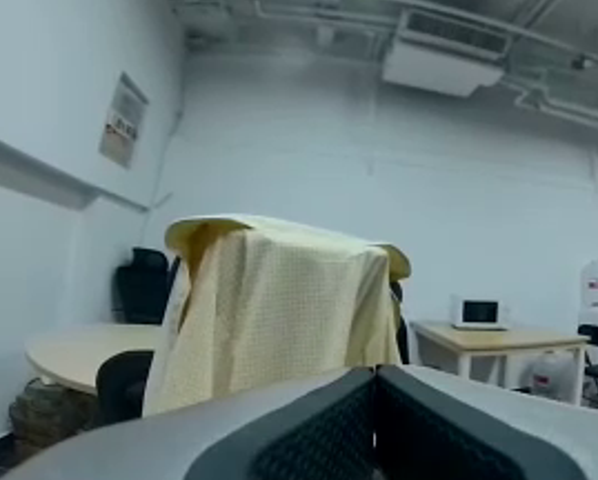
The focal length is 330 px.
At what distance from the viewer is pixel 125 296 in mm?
2430

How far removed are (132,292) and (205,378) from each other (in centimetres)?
239.2

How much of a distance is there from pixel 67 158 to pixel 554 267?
13.277 feet

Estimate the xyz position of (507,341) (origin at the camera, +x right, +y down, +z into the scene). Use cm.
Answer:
(128.9, 68.7, 185.1)

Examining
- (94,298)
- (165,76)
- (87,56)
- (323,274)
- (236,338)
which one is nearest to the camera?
(236,338)

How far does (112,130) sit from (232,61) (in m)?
1.43

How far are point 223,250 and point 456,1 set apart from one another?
309.1 cm

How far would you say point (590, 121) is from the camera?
247.8 centimetres

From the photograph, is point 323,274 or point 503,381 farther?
point 503,381

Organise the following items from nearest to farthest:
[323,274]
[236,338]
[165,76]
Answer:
1. [236,338]
2. [323,274]
3. [165,76]

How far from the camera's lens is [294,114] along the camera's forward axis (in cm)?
292.4

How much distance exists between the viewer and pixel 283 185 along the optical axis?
113.29 inches

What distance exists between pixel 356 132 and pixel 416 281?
57.01 inches

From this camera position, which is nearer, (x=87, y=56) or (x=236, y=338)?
(x=236, y=338)

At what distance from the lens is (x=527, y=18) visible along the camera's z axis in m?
2.02

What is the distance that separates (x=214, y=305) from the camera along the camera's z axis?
1.296ft

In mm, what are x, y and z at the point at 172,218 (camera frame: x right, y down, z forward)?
(-1064, -162, 2841)

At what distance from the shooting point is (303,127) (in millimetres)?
2916

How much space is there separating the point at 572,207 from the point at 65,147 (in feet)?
14.23

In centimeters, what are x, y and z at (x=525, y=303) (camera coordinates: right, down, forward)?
(213.7, 67.6, 276.3)

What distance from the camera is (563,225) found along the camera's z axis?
9.231 feet

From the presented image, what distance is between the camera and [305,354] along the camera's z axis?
0.41m

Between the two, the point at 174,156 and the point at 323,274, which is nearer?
the point at 323,274
